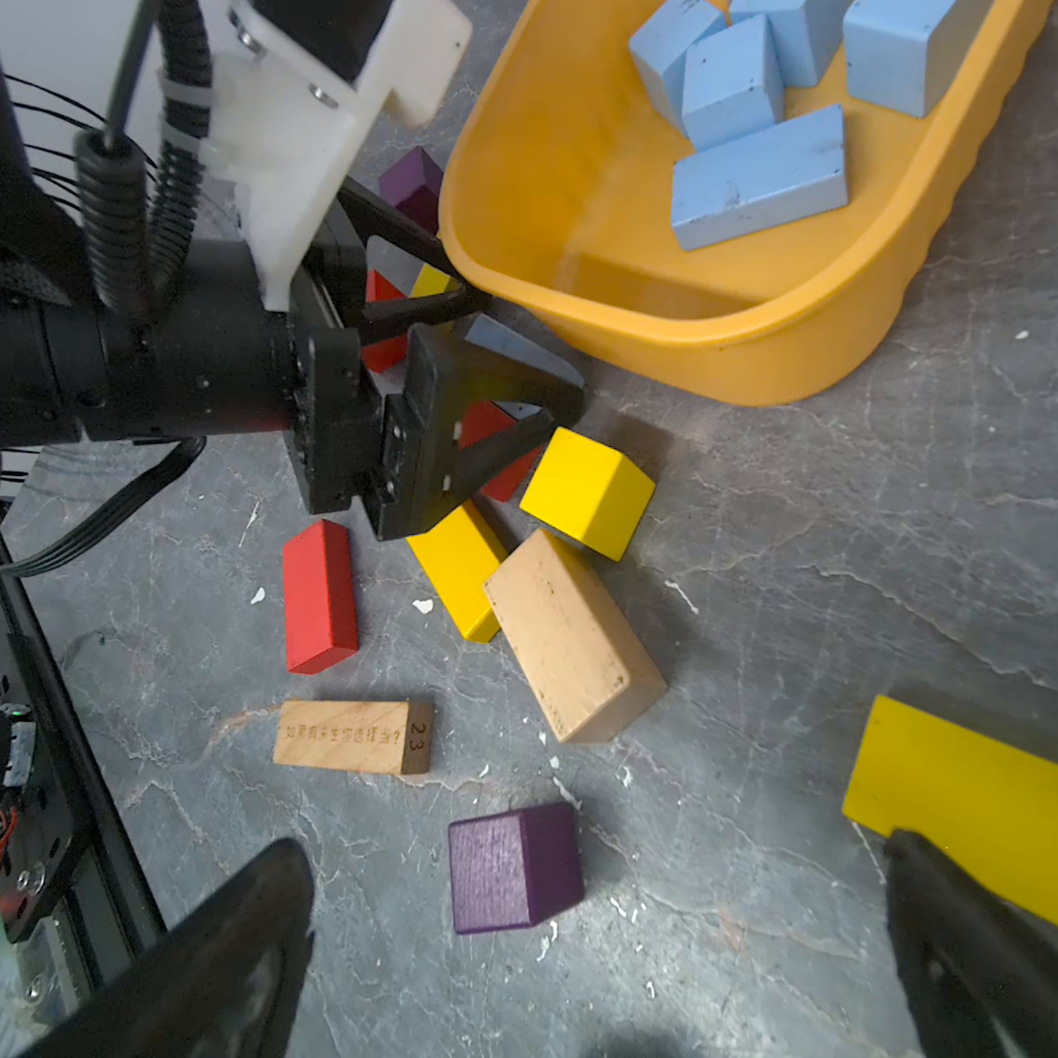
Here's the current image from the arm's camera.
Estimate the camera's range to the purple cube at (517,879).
The range from the camera to the purple cube at (517,879) is 169 mm.

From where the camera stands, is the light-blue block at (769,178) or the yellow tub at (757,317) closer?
The light-blue block at (769,178) and the yellow tub at (757,317) differ in depth, and the closer of them is the yellow tub.

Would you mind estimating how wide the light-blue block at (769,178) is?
Side to side, the width of the light-blue block at (769,178) is about 33 mm.

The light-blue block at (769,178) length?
The maximum extent of the light-blue block at (769,178) is roughly 60 mm.

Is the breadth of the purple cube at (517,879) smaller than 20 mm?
no

